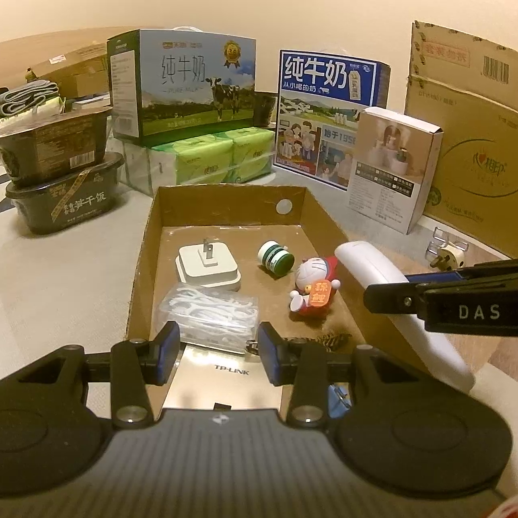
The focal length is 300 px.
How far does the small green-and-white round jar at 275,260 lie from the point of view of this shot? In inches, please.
13.0 in
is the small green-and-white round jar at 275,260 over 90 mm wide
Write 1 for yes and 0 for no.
0
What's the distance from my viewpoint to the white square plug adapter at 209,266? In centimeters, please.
30.9 cm
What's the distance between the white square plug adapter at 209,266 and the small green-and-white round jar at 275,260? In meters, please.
0.076 m
